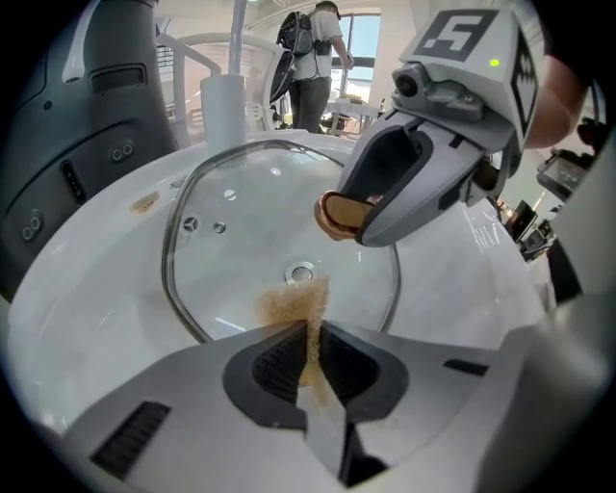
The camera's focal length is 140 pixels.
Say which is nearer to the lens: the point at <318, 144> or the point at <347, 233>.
point at <347, 233>
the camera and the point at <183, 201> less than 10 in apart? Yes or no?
Yes.
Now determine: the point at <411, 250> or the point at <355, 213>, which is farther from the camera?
point at <411, 250>
